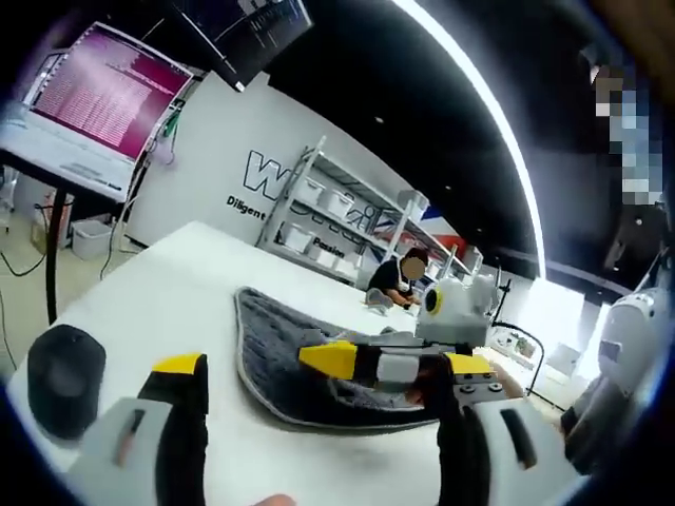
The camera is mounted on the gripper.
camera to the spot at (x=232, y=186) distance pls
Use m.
Maybe 2.394m.
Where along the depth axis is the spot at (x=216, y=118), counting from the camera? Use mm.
It's 1996mm away.
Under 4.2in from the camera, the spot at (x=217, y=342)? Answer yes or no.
no
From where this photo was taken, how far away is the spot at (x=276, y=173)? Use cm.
It's 260.6cm away.
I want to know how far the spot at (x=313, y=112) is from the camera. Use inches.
The camera is 101.9in from the spot at (x=313, y=112).
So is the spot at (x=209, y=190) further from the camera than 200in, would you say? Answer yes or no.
no
